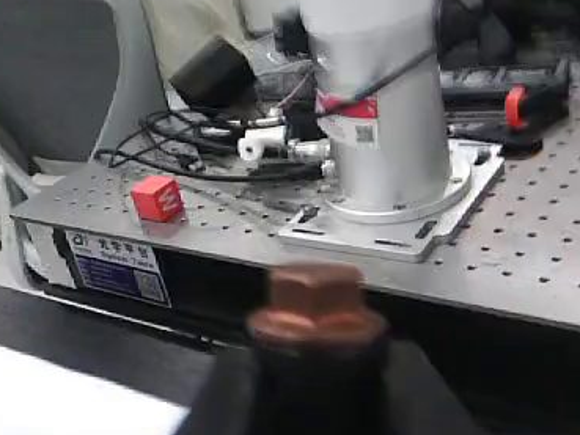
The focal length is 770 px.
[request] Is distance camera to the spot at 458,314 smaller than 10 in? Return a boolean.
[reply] False
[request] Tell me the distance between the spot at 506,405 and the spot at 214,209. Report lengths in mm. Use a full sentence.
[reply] The distance from the spot at 506,405 to the spot at 214,209 is 291 mm.
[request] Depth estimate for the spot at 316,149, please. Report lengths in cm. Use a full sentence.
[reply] In camera coordinates, the spot at 316,149 has a depth of 64.1 cm.
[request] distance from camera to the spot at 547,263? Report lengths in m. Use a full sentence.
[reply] Seen from the camera, the spot at 547,263 lies at a depth of 0.511 m.
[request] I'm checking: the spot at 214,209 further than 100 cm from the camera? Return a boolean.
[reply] False
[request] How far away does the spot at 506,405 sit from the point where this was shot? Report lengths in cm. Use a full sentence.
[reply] The range from the camera to the spot at 506,405 is 48.7 cm.
